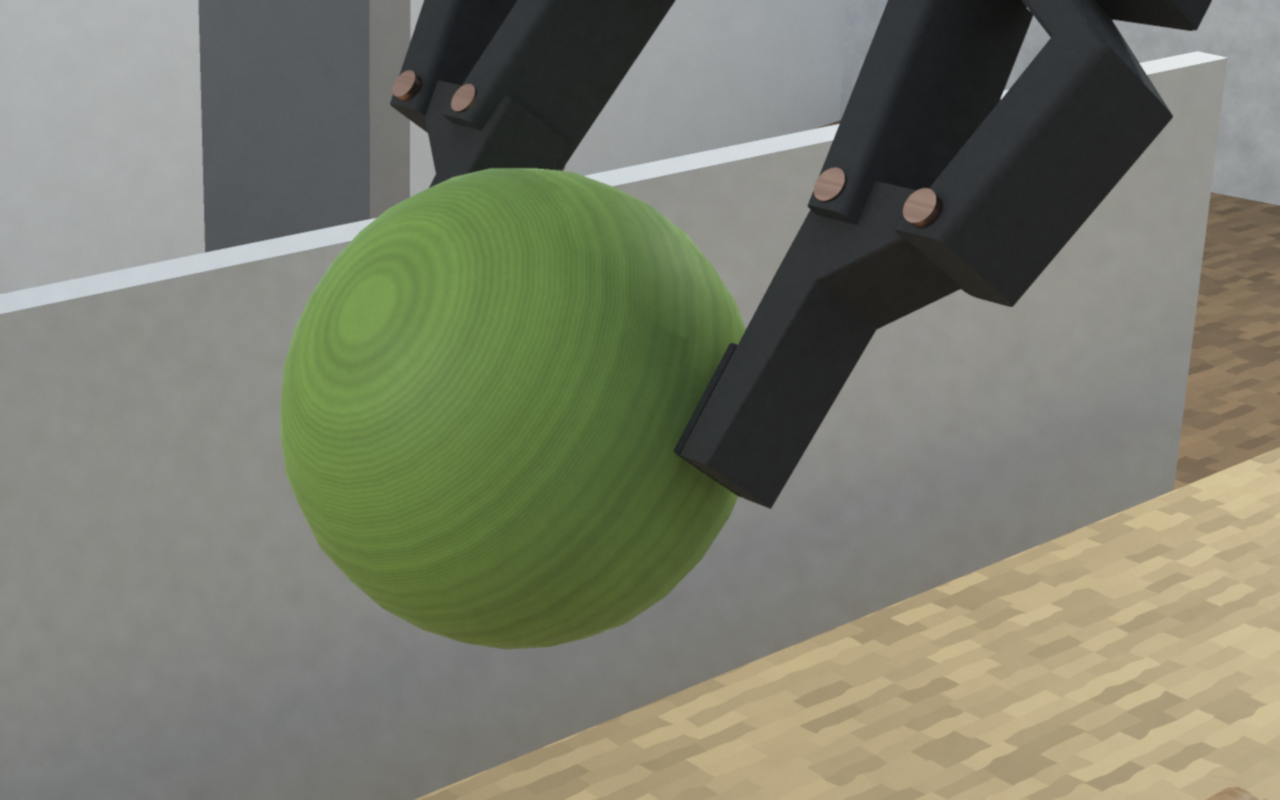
How far is pixel column 1173, row 14 located from pixel column 1035, row 579? Use cm. Roughly is fine. Answer in JSON. Answer: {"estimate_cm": 89}
How far off is pixel column 664, row 134 from whoever took this picture? Use cm. Roughly is fine. Answer in JSON. Answer: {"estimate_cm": 429}
What's the camera depth reading for pixel column 690, row 366? Use cm. Roughly is fine. Answer in JSON. Answer: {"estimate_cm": 29}
Camera-wise, pixel column 1024, row 60 or pixel column 527, row 559, which is closer? Answer in JSON. Answer: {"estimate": "pixel column 527, row 559"}
